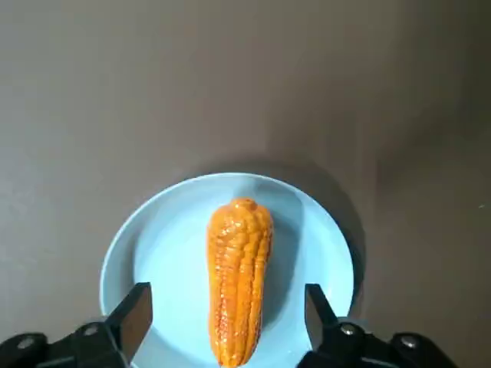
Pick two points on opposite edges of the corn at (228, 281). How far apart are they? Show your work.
Actual size ~ 3.7 cm
Edges: (208, 281), (263, 283)
Size in the image = sqrt((263 - 208)**2 + (283 - 281)**2) = 55 px
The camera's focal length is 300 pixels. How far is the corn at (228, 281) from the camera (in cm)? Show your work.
Depth = focal length * actual size / size in the image = 300 * 3.7 / 55 = 20.2 cm
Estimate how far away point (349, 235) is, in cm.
23.7
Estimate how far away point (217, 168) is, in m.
0.214
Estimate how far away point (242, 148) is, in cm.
21.2
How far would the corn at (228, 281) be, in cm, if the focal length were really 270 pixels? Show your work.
Depth = focal length * actual size / size in the image = 270 * 3.7 / 55 = 18.2 cm
